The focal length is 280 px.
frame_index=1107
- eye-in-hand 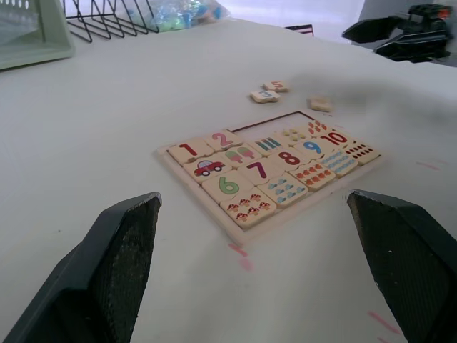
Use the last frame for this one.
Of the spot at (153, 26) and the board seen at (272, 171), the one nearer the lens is the board seen at (272, 171).
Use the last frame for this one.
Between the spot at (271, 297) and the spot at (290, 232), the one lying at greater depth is the spot at (290, 232).
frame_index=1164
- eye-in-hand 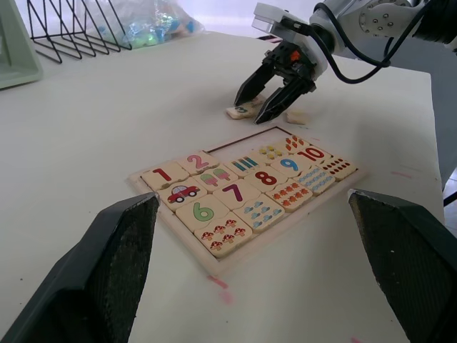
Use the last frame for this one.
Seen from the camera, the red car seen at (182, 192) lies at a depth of 23.2 centimeters.
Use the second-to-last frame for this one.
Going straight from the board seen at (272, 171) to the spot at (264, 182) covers 1.7 centimeters.
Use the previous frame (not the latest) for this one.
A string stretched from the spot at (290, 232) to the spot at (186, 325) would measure 9.3 centimeters.
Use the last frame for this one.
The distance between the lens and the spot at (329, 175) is 27.1 centimeters.
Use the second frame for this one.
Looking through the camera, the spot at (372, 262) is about 8.6 centimeters away.
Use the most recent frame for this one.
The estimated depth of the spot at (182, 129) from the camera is 32.7 centimeters.
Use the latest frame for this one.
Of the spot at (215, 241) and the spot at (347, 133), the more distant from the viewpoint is the spot at (347, 133).
